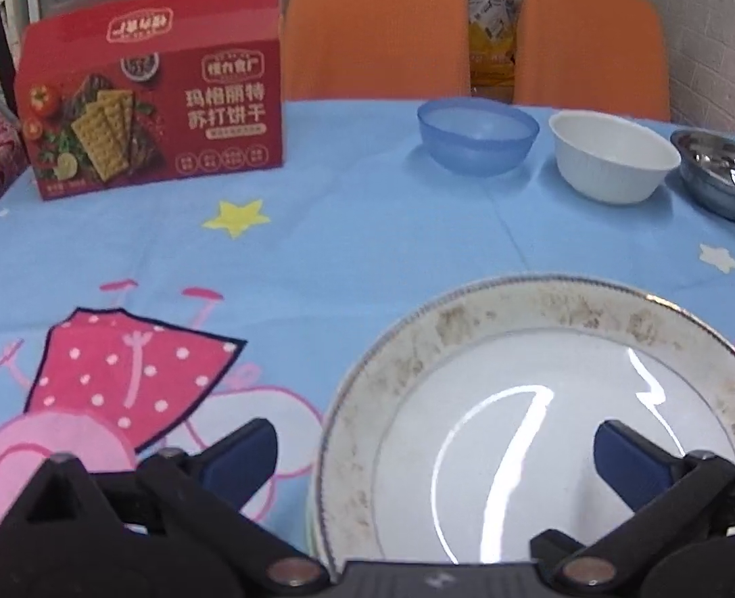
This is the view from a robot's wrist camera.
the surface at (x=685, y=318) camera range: 0.164 meters
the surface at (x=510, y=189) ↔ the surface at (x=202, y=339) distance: 0.258 meters
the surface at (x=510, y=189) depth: 0.380 meters
